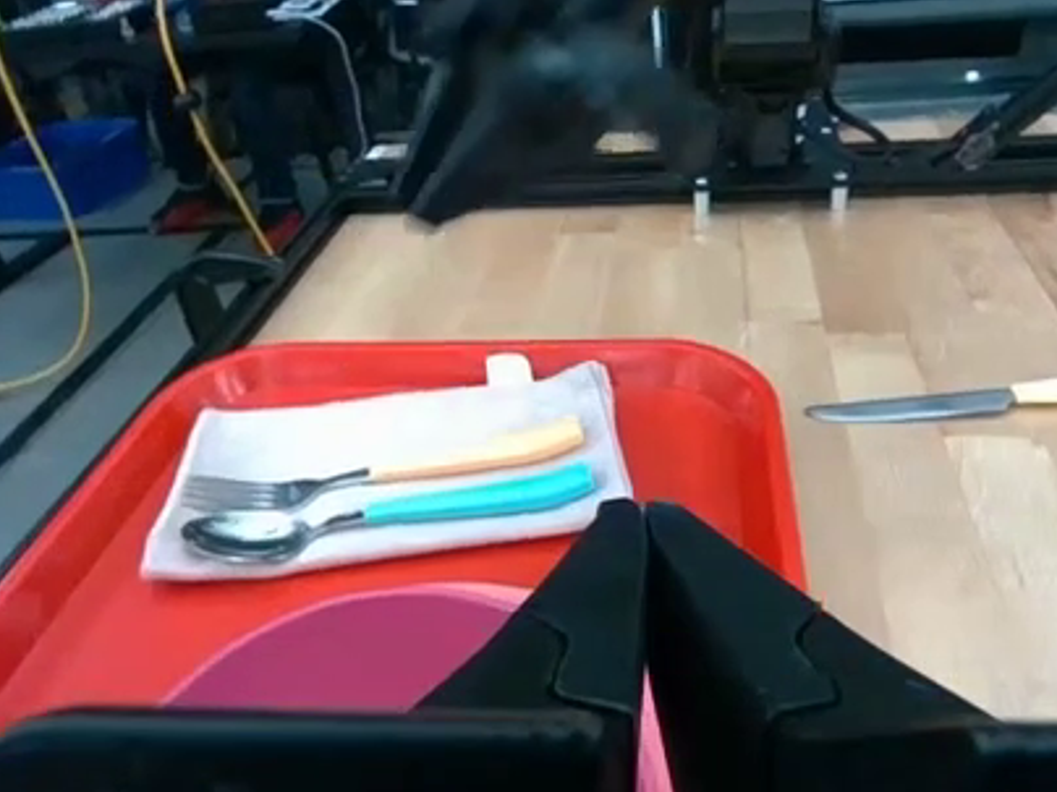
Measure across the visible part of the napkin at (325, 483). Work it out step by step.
Physical size ~ 22.6 cm
Endpoints: (165, 503), (619, 447)
Apparent size = sqrt((619 - 165)**2 + (503 - 447)**2) = 457 px
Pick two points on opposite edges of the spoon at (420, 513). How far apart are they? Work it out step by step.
Physical size ~ 19.3 cm
Endpoints: (188, 546), (595, 490)
Apparent size = sqrt((595 - 188)**2 + (546 - 490)**2) = 411 px
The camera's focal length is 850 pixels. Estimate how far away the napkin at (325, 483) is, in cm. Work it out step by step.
Depth = focal length * physical size / apparent size = 850 * 22.6 / 457 = 42.0 cm
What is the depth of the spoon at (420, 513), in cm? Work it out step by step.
Depth = focal length * physical size / apparent size = 850 * 19.3 / 411 = 39.9 cm
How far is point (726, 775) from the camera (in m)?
0.064
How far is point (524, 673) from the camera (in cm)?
6.3
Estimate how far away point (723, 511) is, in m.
0.404
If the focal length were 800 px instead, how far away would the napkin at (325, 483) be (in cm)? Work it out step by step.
Depth = focal length * physical size / apparent size = 800 * 22.6 / 457 = 39.6 cm
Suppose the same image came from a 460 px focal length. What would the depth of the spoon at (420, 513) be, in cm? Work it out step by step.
Depth = focal length * physical size / apparent size = 460 * 19.3 / 411 = 21.6 cm
